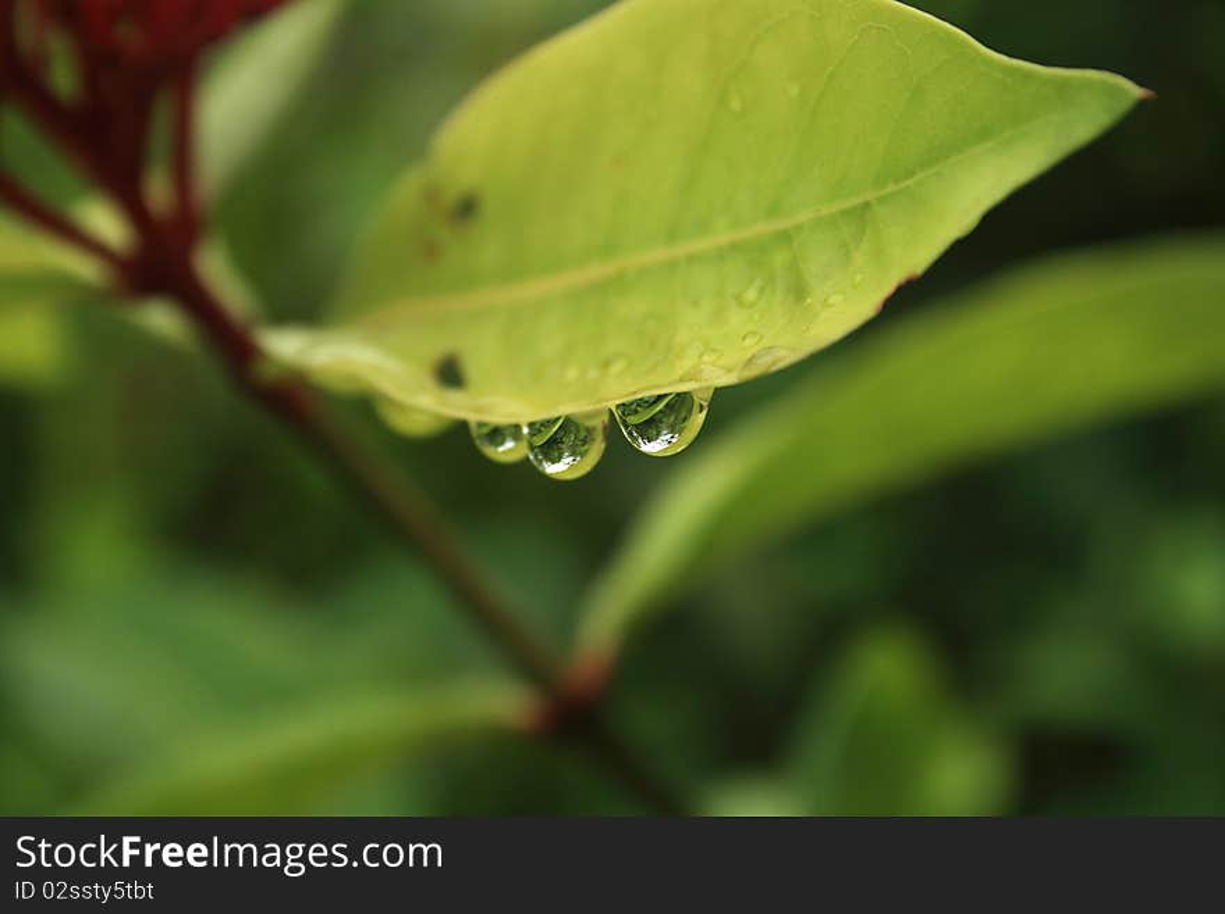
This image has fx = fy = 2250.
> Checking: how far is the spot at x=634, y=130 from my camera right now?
11.1 centimeters
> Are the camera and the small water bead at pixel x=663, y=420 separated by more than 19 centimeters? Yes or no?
no
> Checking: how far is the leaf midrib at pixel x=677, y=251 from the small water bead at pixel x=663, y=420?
1.1 centimeters
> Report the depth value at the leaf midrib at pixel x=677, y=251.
10.6 centimeters
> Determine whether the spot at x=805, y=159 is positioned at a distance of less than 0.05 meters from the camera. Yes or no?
no
